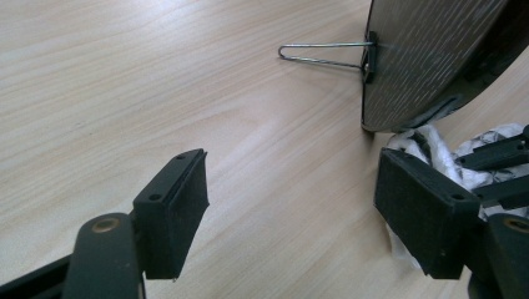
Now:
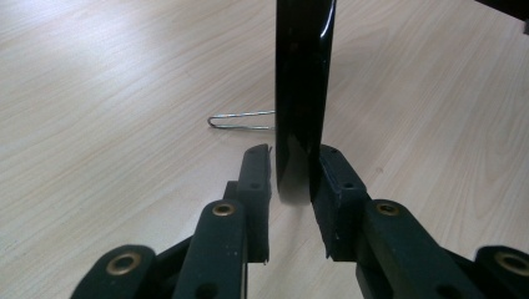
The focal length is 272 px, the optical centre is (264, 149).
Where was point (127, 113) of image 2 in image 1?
[195, 27]
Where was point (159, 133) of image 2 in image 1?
[224, 52]
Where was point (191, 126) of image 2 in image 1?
[257, 52]
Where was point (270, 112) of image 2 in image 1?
[337, 56]
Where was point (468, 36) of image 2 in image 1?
out of view
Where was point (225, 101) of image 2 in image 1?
[293, 35]
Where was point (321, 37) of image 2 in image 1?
moved
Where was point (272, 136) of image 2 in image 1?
[336, 80]
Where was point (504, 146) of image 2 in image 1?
out of view
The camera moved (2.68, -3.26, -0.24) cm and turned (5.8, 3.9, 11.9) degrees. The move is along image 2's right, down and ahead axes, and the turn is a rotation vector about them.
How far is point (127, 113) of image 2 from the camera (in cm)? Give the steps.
Match in image 1: (195, 27)
Lens distortion: small
With the camera's turn undone = (195, 27) rotated by (-5.8, -3.9, -11.9) degrees = (157, 74)
Shift in y = 74 - 113 = -39 px
Pixels from centre = 74 - 149 = -75 px
Depth = (focal length * move down - pixels from centre * move ahead) / shift = (272 * (-3.26) - (-75) * (-0.24)) / (-39) = (-886.72 - 18) / (-39) = -904.72 / (-39) = 23.2 cm
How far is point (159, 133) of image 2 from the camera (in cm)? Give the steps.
Match in image 1: (224, 52)
Lens distortion: small
With the camera's turn undone = (224, 52) rotated by (-5.8, -3.9, -11.9) degrees = (190, 93)
Shift in y = 93 - 133 = -40 px
Pixels from centre = 93 - 149 = -56 px
Depth = (focal length * move down - pixels from centre * move ahead) / shift = (272 * (-3.26) - (-56) * (-0.24)) / (-40) = (-886.72 - 13.44) / (-40) = -900.16 / (-40) = 22.5 cm
